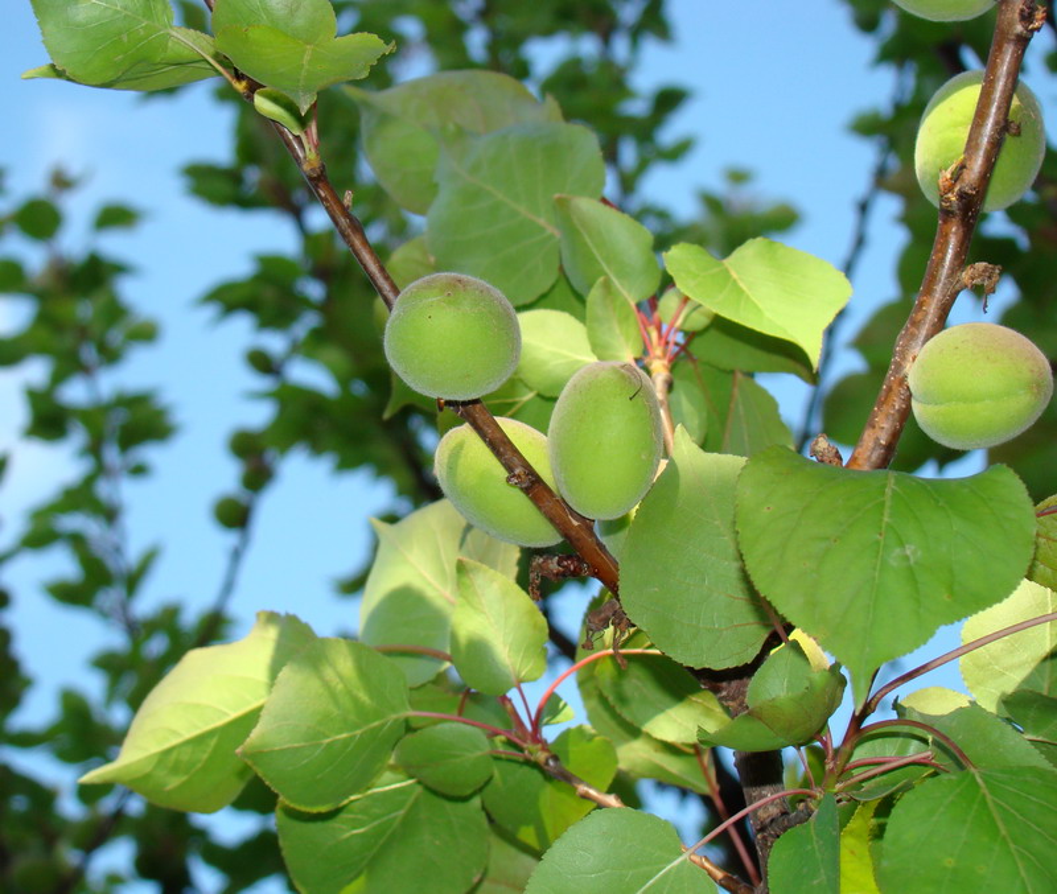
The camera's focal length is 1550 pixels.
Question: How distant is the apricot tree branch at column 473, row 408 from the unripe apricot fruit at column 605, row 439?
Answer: approx 3.6 cm

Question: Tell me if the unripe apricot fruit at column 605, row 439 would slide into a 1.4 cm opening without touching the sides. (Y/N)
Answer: N.

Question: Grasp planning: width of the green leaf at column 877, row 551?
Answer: 5.9 cm, roughly.

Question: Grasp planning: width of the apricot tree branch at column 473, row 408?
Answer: It measures about 0.6 cm.

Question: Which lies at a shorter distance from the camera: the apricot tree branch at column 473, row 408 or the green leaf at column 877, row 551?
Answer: The green leaf is closer to the camera.

